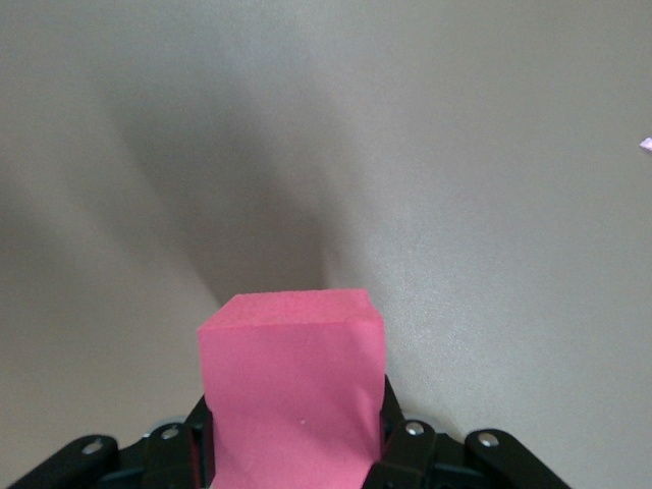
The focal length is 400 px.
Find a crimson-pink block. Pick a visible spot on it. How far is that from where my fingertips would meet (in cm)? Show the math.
Where the fingertips would meet: at (302, 389), depth ≈ 16.4 cm
Crimson-pink block: at (292, 361), depth ≈ 12.1 cm
Forward = object depth − fingertip depth = 12.1 − 16.4 = -4.3 cm
Right of the fingertips ≈ 0.0 cm
Down from the fingertips ≈ -2.5 cm
Straight-line distance = √(forward² + right² + down²) = √((-4.3)² + 0.0² + (-2.5)²) = 5.0 cm
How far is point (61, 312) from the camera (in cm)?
24.6
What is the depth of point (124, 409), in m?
0.253
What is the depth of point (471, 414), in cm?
24.9
